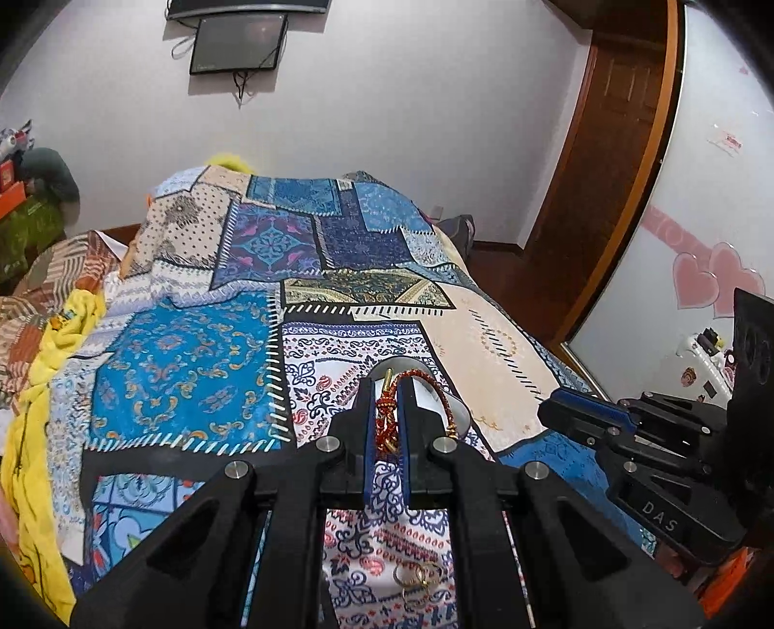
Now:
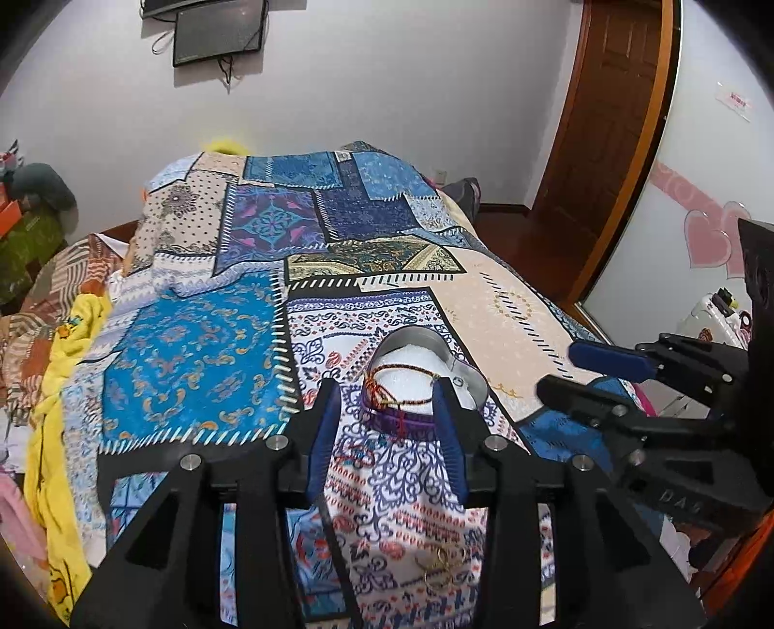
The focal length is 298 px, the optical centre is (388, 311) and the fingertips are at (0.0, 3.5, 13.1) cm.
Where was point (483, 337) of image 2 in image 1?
[468, 371]
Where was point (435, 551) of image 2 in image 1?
[414, 569]
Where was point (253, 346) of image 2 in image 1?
[247, 363]
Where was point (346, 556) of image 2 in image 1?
[326, 569]
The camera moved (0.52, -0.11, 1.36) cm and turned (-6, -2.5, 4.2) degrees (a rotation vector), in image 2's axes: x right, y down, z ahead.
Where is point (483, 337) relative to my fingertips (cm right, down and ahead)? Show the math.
Match in image 1: (468, 371)
Lens distortion: small
With the camera's turn undone = (468, 371) rotated by (6, 2.5, -4.2) degrees = (484, 333)
Shift in y = 333 - 337 = -4 px, too small to triangulate
Estimated depth ~ 31.7 cm
Right of the camera ~ 10.6 cm
Down from the camera ~ 2.9 cm
From the fingertips = (right, down, depth) - fingertips = (10.6, 2.9, 31.7) - (0.0, 3.5, 13.1) = (10.6, -0.6, 18.6) cm
Would closing now pinch that exact spot? no
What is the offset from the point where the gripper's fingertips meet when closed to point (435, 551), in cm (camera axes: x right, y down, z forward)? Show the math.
Match in image 1: (414, 569)
Lens distortion: too large to triangulate
Estimated depth ~ 14.8 cm
Right of the camera ~ 3.2 cm
Down from the camera ~ 15.9 cm
From the fingertips = (right, down, depth) - fingertips = (3.2, 15.9, 14.8) - (0.0, 3.5, 13.1) = (3.2, 12.4, 1.7) cm
Would closing now pinch that exact spot? no
